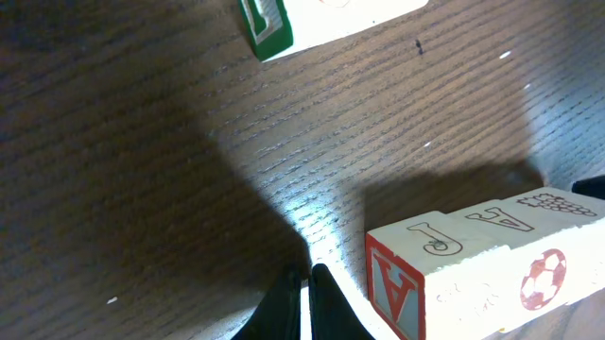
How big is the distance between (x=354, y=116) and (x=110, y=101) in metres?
0.064

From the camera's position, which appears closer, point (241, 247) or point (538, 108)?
point (241, 247)

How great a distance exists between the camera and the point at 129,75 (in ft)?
0.230

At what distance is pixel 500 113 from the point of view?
0.114m

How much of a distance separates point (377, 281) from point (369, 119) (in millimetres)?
52

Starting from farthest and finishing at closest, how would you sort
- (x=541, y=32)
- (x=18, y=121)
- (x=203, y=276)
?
(x=541, y=32), (x=203, y=276), (x=18, y=121)

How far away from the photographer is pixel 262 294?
3.70 inches

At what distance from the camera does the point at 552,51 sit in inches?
4.62

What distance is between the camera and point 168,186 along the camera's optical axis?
7.8cm

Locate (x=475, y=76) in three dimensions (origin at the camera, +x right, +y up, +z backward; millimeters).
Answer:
(60, 33, -106)

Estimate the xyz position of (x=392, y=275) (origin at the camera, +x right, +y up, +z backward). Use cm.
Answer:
(2.6, -3.1, -9.0)

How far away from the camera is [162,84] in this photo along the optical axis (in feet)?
0.239

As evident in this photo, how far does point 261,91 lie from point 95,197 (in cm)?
4.8

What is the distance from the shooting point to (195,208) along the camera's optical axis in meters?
0.081

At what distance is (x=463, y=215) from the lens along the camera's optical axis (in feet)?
0.357

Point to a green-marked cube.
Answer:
(312, 14)

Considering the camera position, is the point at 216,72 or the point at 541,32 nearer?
the point at 216,72

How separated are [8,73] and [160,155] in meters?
0.033
